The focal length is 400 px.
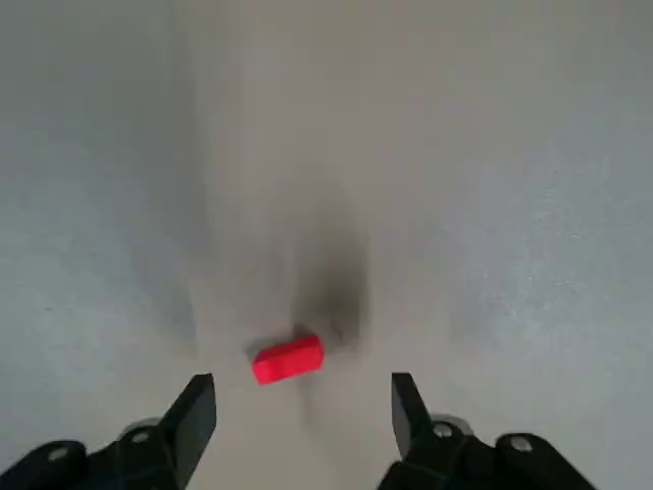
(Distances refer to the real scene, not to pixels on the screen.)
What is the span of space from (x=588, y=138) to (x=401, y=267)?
9.3cm

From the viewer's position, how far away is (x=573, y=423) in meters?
0.186

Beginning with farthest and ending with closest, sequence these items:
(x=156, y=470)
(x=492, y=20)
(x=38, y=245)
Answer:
(x=38, y=245) → (x=492, y=20) → (x=156, y=470)

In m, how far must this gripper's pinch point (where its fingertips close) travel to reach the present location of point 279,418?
0.050

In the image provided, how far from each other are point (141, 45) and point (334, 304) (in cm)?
13.7

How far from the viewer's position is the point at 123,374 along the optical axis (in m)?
0.192

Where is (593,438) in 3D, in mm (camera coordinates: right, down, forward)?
(127, 92, 188)

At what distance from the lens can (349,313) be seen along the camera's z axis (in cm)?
18.1

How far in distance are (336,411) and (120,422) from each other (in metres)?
0.109

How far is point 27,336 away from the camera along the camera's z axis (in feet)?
0.623

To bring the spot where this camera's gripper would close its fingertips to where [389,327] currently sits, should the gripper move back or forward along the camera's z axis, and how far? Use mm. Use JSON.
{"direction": "forward", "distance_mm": 26}

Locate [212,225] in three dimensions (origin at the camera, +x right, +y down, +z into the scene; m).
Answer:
(-0.051, -0.010, 0.175)

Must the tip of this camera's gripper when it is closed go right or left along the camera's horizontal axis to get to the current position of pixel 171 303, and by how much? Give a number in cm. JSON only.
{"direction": "left", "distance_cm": 6.4}

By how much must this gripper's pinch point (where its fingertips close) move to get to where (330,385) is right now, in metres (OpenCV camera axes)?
(0.010, 0.012, 0.033)

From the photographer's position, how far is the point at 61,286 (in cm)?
18.4

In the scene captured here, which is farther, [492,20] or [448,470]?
[492,20]

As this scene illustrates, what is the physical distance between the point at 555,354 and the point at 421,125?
12.1cm

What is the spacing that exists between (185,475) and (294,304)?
3.23 inches

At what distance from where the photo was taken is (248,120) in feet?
0.543

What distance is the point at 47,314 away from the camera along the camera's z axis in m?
0.187

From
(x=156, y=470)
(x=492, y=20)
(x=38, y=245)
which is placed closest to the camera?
(x=156, y=470)

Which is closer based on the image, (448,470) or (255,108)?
(448,470)

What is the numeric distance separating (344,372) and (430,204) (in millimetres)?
87

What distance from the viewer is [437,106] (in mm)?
161

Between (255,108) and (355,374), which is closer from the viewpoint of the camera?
(255,108)

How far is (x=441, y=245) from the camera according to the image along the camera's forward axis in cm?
17.2

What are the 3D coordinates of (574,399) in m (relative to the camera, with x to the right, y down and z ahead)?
(0.116, 0.072, 0.184)
